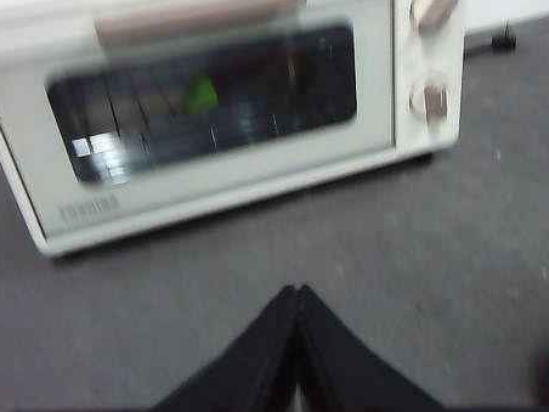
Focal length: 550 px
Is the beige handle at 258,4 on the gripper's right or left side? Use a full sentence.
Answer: Compared with the jaws, the beige handle at 258,4 is off to the left.
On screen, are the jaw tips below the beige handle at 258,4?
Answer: Yes.
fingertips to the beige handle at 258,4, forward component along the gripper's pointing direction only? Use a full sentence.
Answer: The remaining forward travel before the fingers are even with the beige handle at 258,4 is 266 mm.
